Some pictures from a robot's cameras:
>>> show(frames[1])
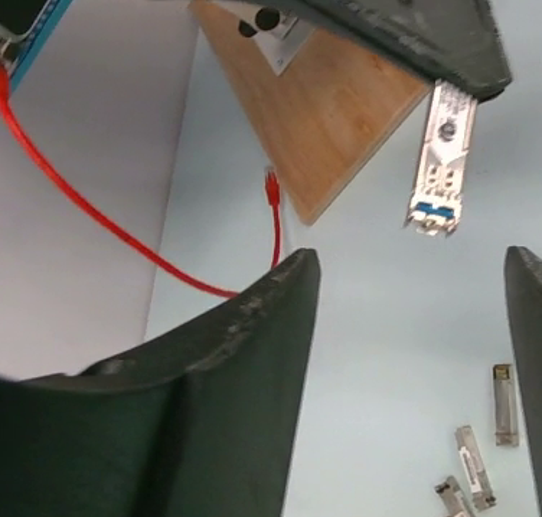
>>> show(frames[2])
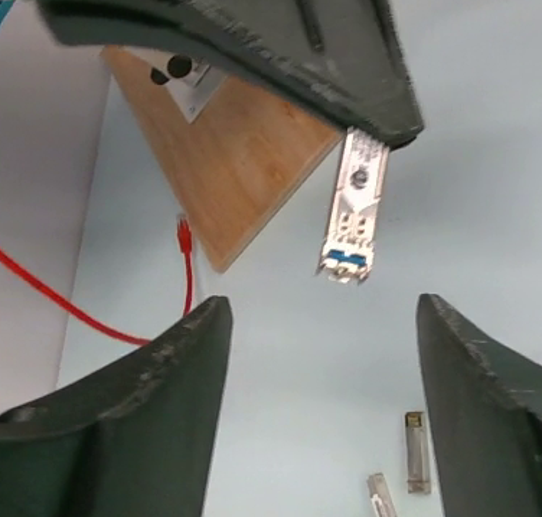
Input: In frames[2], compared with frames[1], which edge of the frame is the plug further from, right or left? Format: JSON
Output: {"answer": "right"}
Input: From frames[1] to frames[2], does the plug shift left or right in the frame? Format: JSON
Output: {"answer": "left"}
